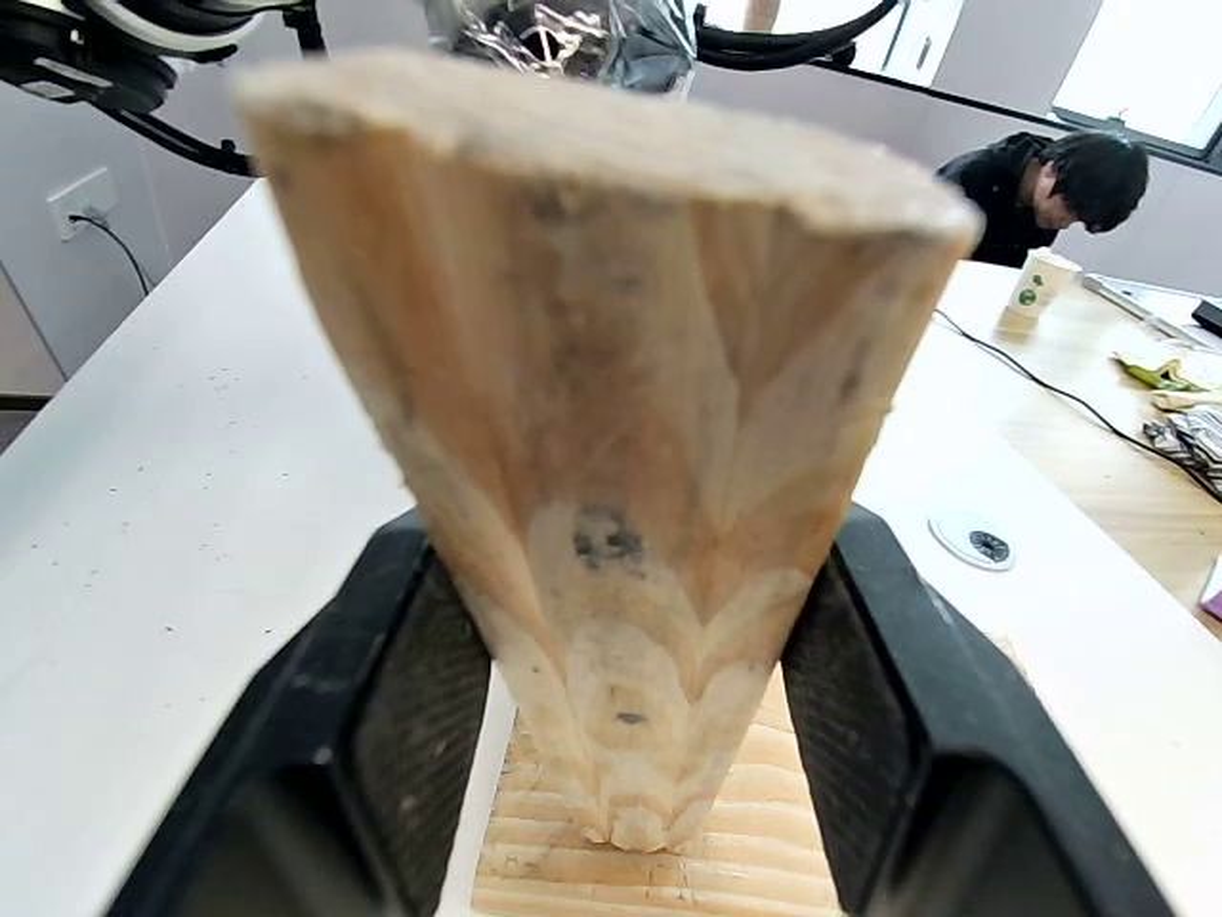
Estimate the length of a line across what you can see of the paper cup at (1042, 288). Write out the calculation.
Real span ≈ 8.1 cm
Edge pixels: (1031, 315), (1057, 256)
Span in the image = √((1057 − 1031)² + (315 − 256)²) = 64 px
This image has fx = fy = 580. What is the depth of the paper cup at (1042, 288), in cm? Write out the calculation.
Distance = focal length × real span / span in the image = 580 × 8.1 / 64 = 73.4 cm
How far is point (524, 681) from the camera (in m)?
0.08
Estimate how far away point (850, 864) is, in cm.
6.2
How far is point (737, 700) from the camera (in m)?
0.08
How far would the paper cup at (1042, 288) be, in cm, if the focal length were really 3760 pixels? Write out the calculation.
Distance = focal length × real span / span in the image = 3760 × 8.1 / 64 = 475.9 cm
